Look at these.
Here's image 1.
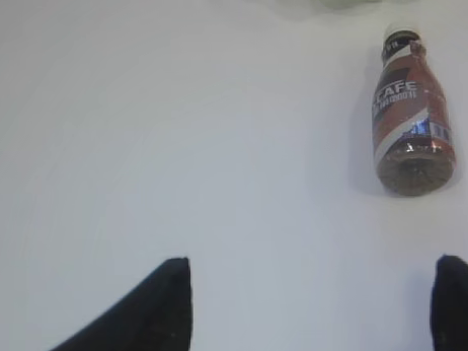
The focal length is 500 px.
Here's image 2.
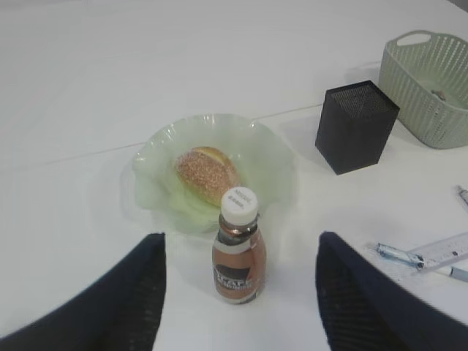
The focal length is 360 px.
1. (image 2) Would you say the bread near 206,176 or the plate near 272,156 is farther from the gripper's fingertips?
the plate
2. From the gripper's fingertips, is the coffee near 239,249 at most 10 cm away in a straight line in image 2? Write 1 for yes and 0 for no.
0
